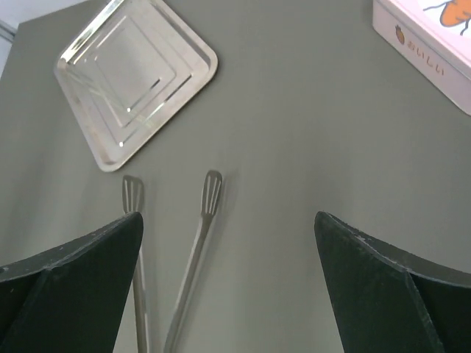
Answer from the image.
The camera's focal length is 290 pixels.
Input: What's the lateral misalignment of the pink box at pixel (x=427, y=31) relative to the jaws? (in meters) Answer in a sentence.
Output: The side offset from the fingertips to the pink box works out to 0.18m to the right.
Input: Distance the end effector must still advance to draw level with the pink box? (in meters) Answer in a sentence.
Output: Measured along the approach axis, the fingertips are short of the pink box by 0.20m.
